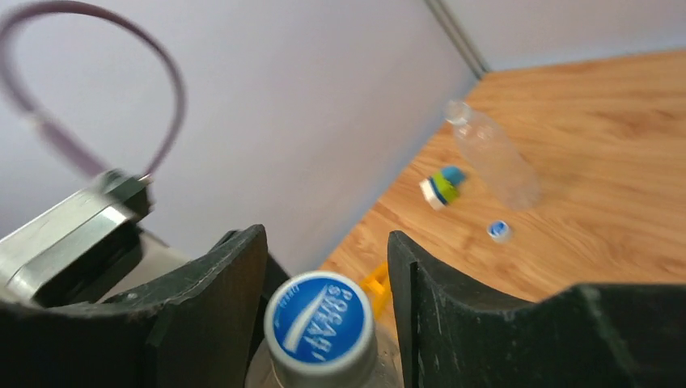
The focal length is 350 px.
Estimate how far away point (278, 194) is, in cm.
80.2
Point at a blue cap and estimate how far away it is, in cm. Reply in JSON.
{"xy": [450, 173], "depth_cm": 66.7}
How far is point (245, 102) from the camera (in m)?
0.739
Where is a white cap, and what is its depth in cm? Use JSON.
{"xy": [498, 229], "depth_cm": 52.1}
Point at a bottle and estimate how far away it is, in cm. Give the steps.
Location: (489, 153)
Edge pixels: (474, 167), (509, 139)
Apparent size = √((509 - 474)² + (167 - 139)²) = 45 px
True size ≈ 5.9 cm
Distance from the camera = focal length · true size / apparent size = 350 · 5.9 / 45 = 45.9 cm
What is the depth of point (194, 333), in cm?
7.8
